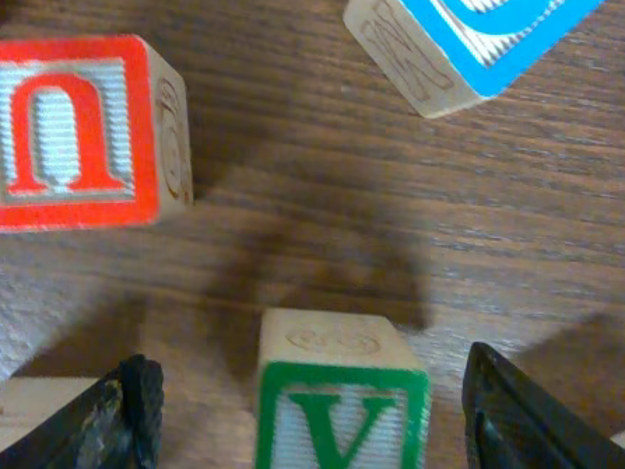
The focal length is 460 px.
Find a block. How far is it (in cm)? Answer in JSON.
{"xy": [344, 380], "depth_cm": 7.9}
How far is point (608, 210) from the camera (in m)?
0.110
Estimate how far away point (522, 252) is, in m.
0.110
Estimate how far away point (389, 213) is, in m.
0.108
